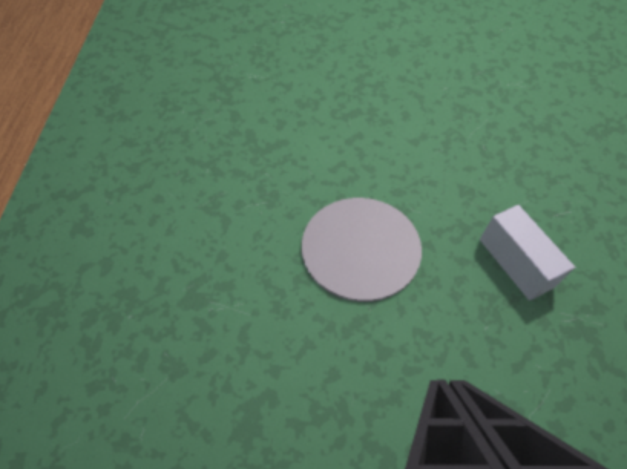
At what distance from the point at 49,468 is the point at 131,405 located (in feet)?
0.182

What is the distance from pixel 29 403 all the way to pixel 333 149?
11.88 inches

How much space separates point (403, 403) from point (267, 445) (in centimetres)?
9.1

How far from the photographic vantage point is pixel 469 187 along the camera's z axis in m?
0.388

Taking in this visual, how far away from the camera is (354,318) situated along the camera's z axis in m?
0.322

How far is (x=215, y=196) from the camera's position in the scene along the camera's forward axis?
0.382 metres

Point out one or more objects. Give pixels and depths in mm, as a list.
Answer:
- block (525, 252): 315 mm
- coaster (361, 250): 349 mm

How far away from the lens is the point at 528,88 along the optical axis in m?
0.459

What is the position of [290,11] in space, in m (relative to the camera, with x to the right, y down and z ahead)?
(-0.026, -0.256, 0.530)

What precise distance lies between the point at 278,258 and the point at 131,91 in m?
0.245

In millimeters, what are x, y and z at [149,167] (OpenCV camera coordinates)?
(-144, -58, 400)

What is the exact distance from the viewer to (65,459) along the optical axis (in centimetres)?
27.1

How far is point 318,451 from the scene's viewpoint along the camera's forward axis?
0.273 metres

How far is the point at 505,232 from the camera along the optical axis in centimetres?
32.6

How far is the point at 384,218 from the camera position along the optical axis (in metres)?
0.365
